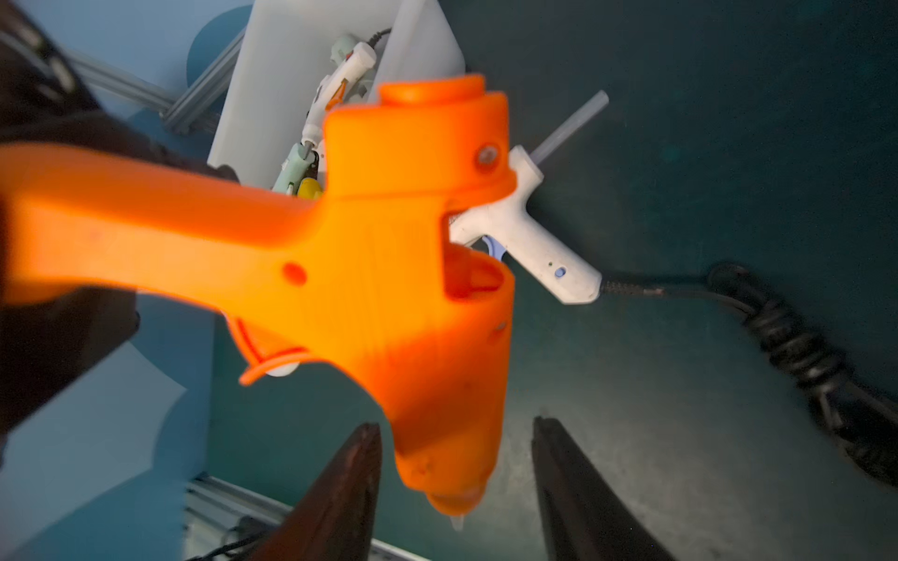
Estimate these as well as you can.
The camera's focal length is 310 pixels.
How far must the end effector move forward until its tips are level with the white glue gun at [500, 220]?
0.213 m
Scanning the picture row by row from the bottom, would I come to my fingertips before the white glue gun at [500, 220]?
yes
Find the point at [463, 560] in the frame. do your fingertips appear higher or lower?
higher
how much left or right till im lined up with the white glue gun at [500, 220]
0.045 m to the right
